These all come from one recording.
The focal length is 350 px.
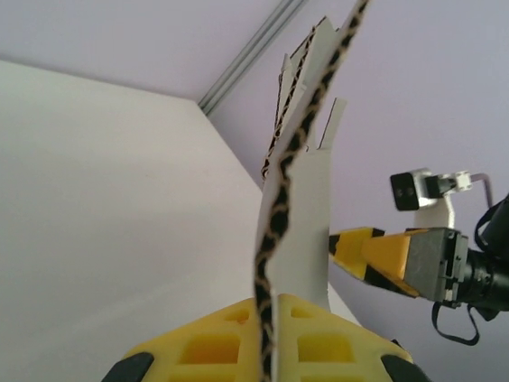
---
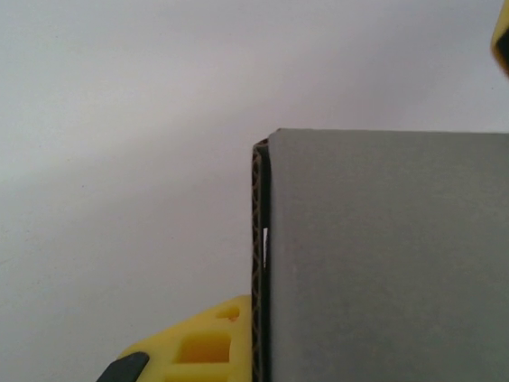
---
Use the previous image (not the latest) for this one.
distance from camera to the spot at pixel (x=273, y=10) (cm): 81.9
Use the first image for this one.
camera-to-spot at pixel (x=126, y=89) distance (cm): 73.5
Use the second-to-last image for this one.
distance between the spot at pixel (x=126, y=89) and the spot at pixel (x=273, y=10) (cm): 38.6
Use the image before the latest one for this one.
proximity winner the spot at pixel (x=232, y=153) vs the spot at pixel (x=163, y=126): spot at pixel (x=163, y=126)
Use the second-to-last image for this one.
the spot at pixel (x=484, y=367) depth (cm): 69.0
